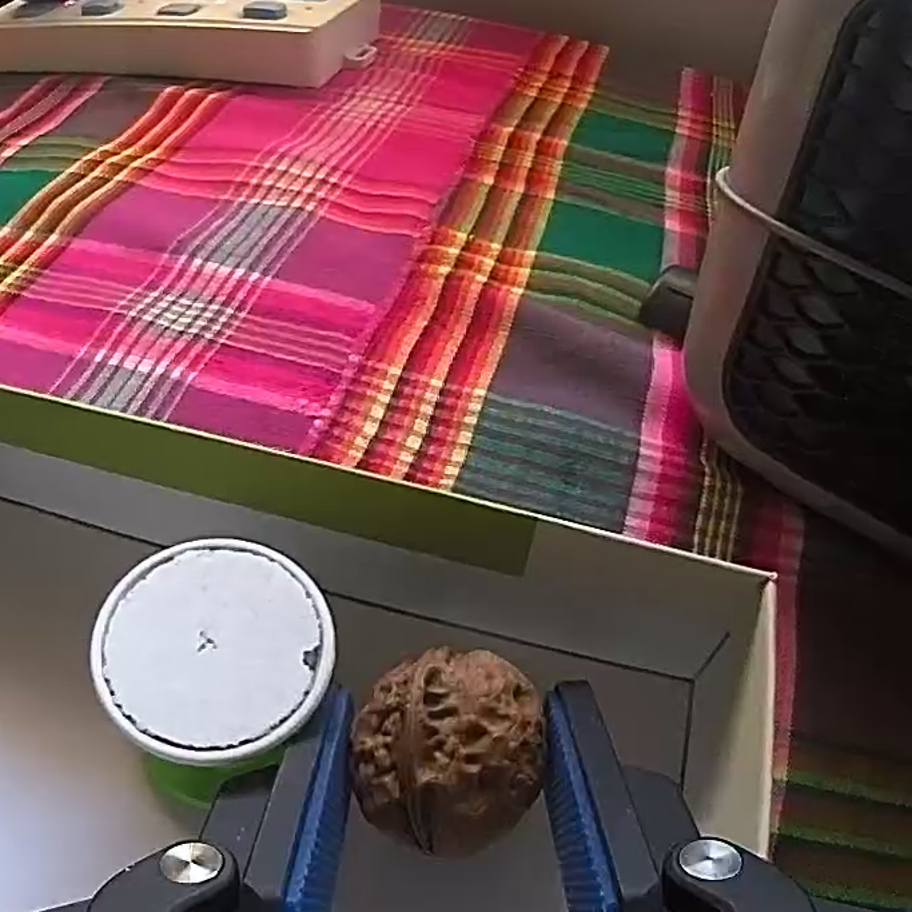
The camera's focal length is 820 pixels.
* **the brown wrinkled walnut at (447,733) est. width (centimeters):** 2.5
* **distance from camera to the brown wrinkled walnut at (447,733) (centimeters):** 10.3
